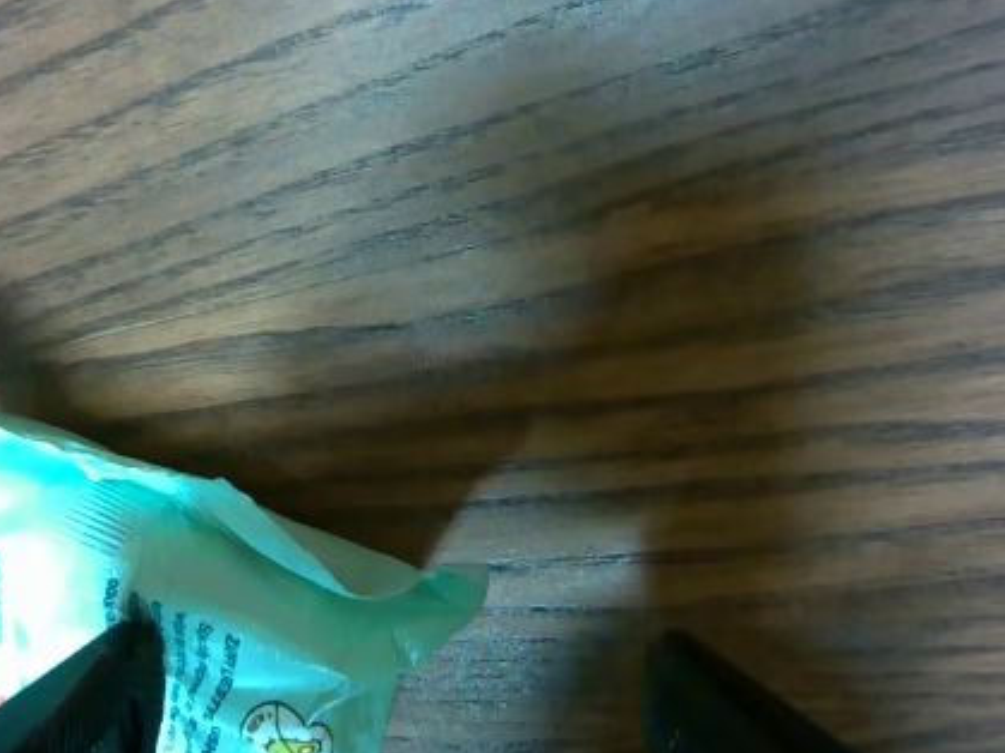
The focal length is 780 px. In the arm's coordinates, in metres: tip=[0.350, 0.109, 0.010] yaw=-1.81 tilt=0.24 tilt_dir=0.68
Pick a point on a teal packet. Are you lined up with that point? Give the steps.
Teal packet: pixel (5, 555)
Going straight down, the gripper lands at: (401, 666)
Offset right in the image ≈ -0.046 m
Offset up in the image ≈ 0.013 m
Image right, in the arm's axes = (cos(yaw), sin(yaw)) = (cos(-1.81), sin(-1.81)) = (-0.237, -0.972)
Image up, in the arm's axes = (-sin(yaw), cos(yaw)) = (0.972, -0.237)
Move = offset right × image right + offset up × image up = -0.046 × (-0.237, -0.972) + 0.013 × (0.972, -0.237) = (0.024, 0.042) m
Goal = tip + move = (0.350, 0.109) + (0.024, 0.042) = (0.374, 0.151) m
Distance to move = √(0.024² + 0.042²) = 0.048 m
Lined up (within 0.02 m)? 0.048 ≥ 0.02, so no
